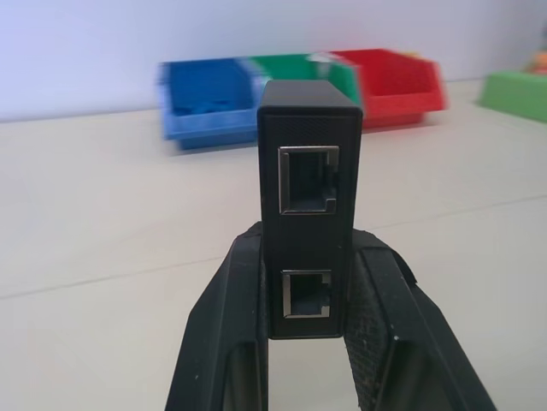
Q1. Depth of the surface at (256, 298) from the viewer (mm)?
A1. The camera is 66 mm from the surface at (256, 298).

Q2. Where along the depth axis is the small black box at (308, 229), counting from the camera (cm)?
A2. I'd say 7.4 cm.

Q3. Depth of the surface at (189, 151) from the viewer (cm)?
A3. The camera is 39.5 cm from the surface at (189, 151).

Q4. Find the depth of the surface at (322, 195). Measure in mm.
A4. I'd say 72 mm.

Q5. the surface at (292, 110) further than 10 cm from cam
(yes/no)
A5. no

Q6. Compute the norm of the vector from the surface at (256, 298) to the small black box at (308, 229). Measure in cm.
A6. 1.9 cm

